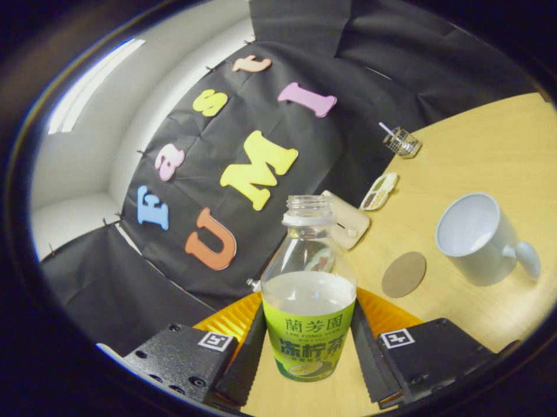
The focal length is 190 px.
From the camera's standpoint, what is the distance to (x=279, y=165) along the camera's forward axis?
82.4cm

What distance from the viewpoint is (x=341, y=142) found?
0.737 meters

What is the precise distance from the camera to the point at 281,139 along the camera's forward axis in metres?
0.811

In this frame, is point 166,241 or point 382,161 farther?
point 166,241

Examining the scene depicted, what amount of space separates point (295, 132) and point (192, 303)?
116.2 centimetres

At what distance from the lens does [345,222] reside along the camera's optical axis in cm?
51.5

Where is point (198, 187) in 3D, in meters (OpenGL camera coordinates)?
(-0.436, 0.131, -0.945)

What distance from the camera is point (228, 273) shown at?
0.937m

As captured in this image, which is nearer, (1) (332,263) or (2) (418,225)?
(1) (332,263)

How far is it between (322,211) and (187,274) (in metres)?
1.144

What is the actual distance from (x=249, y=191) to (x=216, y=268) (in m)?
0.517

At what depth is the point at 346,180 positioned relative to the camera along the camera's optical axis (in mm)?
754

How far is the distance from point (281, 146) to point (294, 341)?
33.05 inches

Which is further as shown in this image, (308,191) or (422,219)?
(308,191)

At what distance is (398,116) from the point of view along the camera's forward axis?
64.7cm

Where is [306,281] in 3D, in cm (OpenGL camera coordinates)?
(1.5, -4.8, -9.8)

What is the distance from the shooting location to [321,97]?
0.728m

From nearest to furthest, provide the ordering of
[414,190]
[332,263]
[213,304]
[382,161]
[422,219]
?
1. [332,263]
2. [422,219]
3. [414,190]
4. [382,161]
5. [213,304]

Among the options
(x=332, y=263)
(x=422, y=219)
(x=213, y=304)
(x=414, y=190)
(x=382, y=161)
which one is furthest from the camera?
(x=213, y=304)

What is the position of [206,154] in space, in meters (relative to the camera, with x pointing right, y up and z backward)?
(-0.393, 0.331, -0.916)

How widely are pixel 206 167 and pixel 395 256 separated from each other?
0.945 metres

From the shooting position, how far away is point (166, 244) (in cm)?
102.0

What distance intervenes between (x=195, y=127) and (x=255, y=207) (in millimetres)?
667
